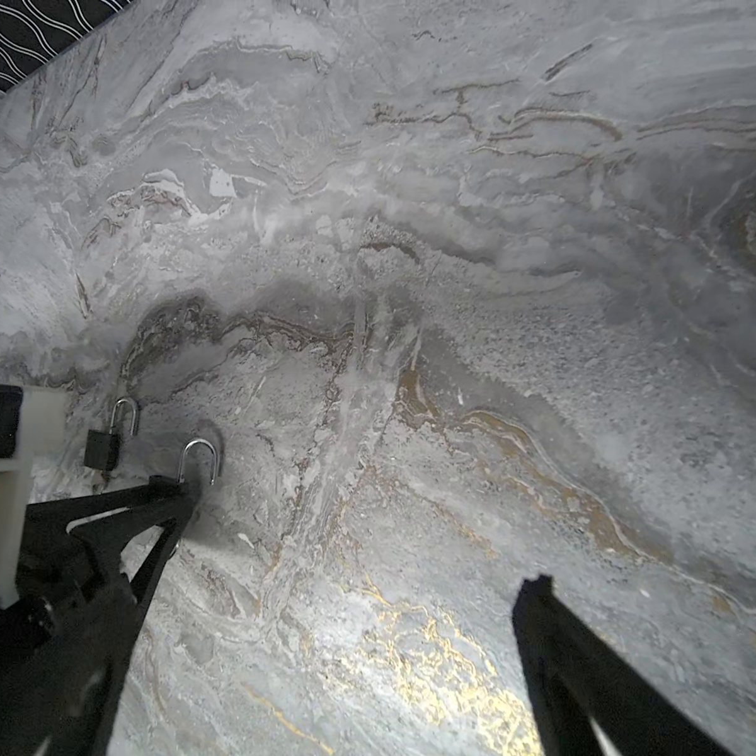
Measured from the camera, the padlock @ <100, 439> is 349mm away.
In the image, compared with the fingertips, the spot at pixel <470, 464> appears higher.
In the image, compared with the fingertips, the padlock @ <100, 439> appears higher.
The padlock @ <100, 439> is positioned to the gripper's left.
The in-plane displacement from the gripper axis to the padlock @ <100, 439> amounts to 181mm to the left and 119mm down.
